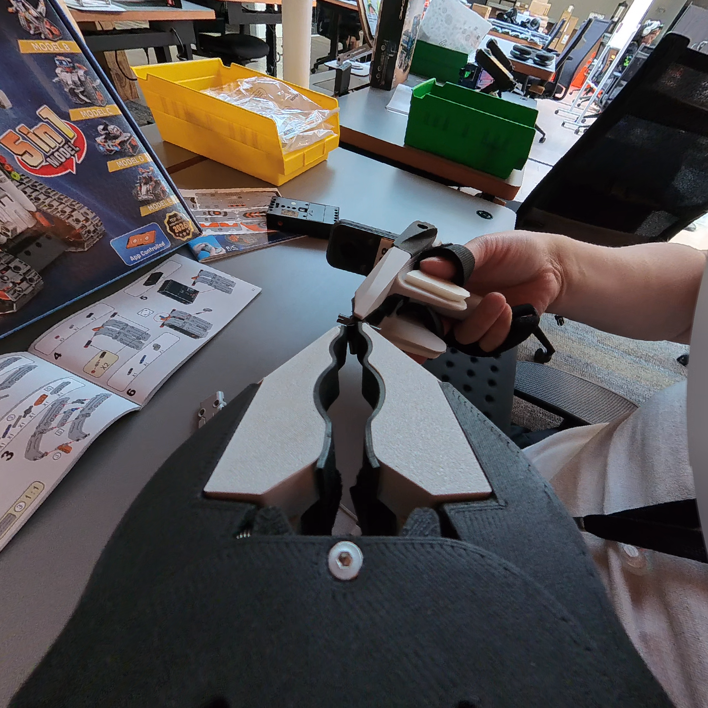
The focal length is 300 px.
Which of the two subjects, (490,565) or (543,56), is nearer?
(490,565)

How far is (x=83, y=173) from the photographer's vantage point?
27.4 centimetres

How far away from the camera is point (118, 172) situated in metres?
0.295

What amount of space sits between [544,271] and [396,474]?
0.751 ft

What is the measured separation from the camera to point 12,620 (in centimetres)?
17.2

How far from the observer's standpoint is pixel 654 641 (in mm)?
165

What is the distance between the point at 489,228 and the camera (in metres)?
0.582

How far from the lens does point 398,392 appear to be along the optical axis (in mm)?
92

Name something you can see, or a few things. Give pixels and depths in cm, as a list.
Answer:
- black battery box [302,214]: 44.4 cm
- grey table [291,291]: 37.8 cm
- open instruction booklet [115,344]: 28.1 cm
- yellow bin [237,126]: 48.5 cm
- toy box [69,165]: 26.6 cm
- green bin [467,126]: 65.5 cm

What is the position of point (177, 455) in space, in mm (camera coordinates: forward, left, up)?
(73, 43, -25)

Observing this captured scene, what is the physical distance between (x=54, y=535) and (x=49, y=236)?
0.240 metres

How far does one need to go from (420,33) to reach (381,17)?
455 millimetres

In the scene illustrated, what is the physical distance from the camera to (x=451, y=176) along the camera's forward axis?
28.30 inches

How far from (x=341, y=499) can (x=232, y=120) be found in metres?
0.580

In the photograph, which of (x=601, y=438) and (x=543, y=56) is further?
(x=543, y=56)

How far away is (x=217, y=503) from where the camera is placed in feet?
0.207

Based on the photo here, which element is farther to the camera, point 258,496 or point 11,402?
point 11,402

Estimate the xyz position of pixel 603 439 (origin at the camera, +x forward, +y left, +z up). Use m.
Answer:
(0.278, -0.233, -0.080)
